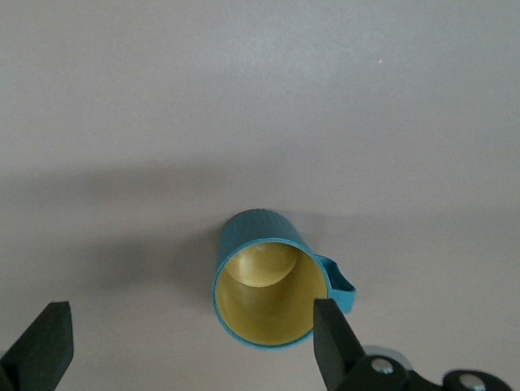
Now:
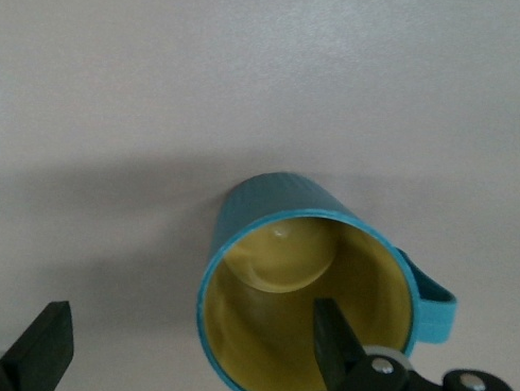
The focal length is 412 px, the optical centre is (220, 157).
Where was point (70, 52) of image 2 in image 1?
[132, 125]
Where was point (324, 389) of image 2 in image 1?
on the gripper
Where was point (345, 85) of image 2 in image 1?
[306, 155]
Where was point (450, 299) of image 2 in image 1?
[352, 289]
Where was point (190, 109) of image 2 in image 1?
[207, 166]
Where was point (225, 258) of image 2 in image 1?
[225, 262]
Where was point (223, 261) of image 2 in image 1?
[223, 264]
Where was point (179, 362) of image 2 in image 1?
[190, 330]
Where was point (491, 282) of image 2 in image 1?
[395, 284]
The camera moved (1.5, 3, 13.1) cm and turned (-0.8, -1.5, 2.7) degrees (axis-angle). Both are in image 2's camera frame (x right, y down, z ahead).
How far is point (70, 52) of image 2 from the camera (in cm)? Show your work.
In image 1: (132, 125)
Lens distortion: small
With the camera's turn undone = (132, 125) rotated by (0.8, 1.5, -2.7) degrees = (142, 123)
Shift in x = 142 - 70 = 72 px
Pixels from centre = 142 - 220 = -78 px
Depth = (focal length · move right - pixels from centre · move ahead) / shift = (412 · 1.5 - (-78) · 13.1) / 72 = (618 - (-1021.8)) / 72 = 1639.8 / 72 = 22.8 cm
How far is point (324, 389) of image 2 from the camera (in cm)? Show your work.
In image 1: it moves with the camera, so can't triangulate
Depth ≈ 16.5 cm
